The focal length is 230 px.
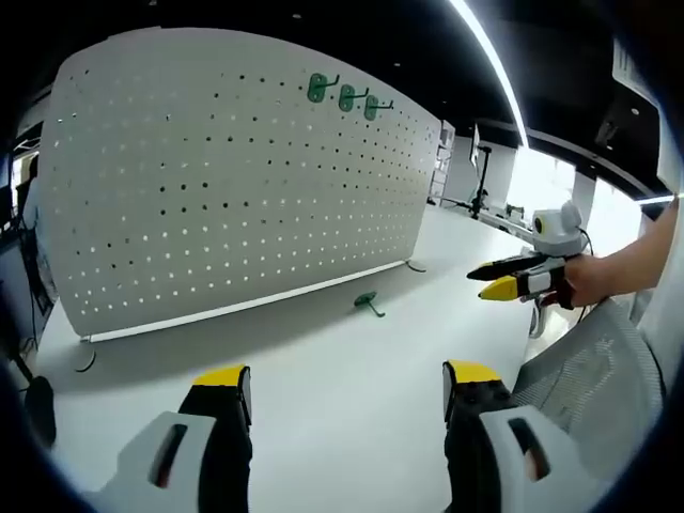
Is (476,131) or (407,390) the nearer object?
(407,390)

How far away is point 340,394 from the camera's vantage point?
0.212m

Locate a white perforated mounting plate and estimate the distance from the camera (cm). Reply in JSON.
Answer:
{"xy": [224, 183], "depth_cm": 22.2}

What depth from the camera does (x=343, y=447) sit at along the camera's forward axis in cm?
15.5

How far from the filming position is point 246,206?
9.97 inches

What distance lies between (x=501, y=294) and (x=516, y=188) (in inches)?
218.07

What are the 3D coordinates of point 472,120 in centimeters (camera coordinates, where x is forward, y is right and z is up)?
(357.6, 273.6, 302.1)

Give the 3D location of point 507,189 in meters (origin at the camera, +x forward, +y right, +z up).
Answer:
(4.094, 3.775, 1.670)

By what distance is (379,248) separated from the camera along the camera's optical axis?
0.471 meters

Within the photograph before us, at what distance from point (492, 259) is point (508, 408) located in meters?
0.873

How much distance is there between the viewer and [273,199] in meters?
0.273

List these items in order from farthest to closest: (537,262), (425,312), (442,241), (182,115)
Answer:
(442,241) > (425,312) > (537,262) > (182,115)

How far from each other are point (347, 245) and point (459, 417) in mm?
352

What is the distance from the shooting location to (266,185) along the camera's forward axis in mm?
259

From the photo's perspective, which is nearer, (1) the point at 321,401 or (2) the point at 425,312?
(1) the point at 321,401

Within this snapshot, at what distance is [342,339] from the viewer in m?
0.292

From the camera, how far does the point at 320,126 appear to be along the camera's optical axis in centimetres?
26.6

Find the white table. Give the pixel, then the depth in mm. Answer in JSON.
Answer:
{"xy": [342, 362], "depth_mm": 254}

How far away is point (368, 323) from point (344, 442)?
0.625 feet
